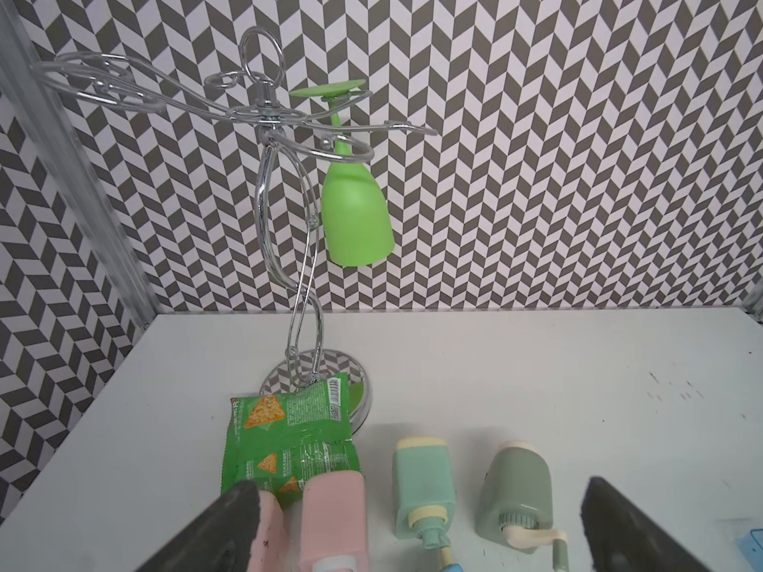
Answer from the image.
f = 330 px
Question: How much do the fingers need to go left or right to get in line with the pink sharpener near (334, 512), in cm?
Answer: 5.7 cm to the left

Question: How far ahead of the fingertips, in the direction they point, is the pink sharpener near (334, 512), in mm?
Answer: ~104 mm

